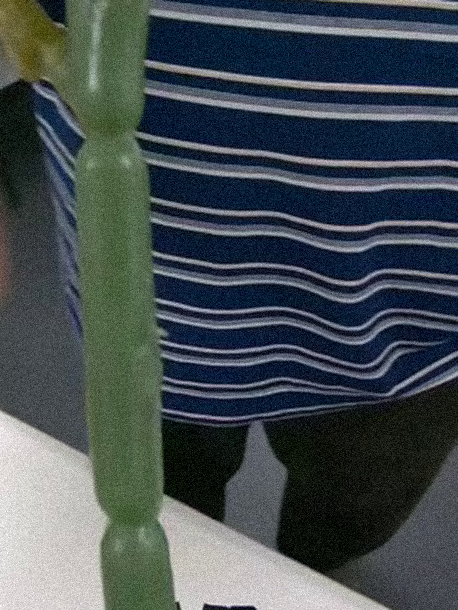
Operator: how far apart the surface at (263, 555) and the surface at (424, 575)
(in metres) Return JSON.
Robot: {"answer_m": 0.836}
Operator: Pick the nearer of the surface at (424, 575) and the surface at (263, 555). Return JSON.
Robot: {"answer": "surface at (263, 555)"}
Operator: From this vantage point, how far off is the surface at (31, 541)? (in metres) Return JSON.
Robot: {"answer_m": 0.457}
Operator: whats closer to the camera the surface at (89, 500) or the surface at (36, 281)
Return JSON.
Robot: {"answer": "surface at (89, 500)"}
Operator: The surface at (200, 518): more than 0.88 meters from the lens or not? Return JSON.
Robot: {"answer": false}
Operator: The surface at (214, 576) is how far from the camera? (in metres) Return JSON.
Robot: {"answer_m": 0.438}
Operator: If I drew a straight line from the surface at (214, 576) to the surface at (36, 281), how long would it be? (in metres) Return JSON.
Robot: {"answer_m": 1.505}
